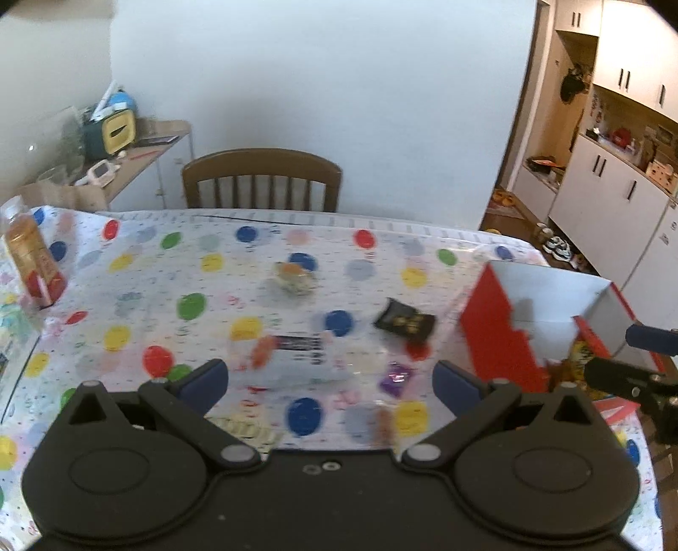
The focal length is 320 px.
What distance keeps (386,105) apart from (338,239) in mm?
767

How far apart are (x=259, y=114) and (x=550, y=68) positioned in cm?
272.9

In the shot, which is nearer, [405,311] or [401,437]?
[401,437]

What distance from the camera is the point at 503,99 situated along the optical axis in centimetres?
95.9

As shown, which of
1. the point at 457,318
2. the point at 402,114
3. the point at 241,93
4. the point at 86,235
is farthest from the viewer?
the point at 402,114

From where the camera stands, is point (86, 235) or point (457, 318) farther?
point (86, 235)

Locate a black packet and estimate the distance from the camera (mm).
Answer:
(405, 323), 392 mm

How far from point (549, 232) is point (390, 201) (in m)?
1.715

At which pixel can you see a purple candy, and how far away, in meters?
(395, 374), 0.359 meters

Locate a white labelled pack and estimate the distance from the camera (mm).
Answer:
[297,356], 325 mm

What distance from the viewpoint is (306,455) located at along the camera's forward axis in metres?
0.061

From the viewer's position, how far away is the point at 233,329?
388mm

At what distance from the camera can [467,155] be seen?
1144 mm

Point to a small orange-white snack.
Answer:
(294, 279)

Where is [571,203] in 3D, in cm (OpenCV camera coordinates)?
(186.6, -66.4, 187.8)

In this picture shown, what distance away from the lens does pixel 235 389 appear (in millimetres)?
325

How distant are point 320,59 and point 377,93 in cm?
23.8

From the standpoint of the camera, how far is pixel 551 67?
178.9 cm

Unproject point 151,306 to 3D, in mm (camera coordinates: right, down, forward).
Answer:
(-257, 26, 397)

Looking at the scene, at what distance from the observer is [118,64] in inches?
30.45

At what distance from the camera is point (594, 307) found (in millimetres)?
412
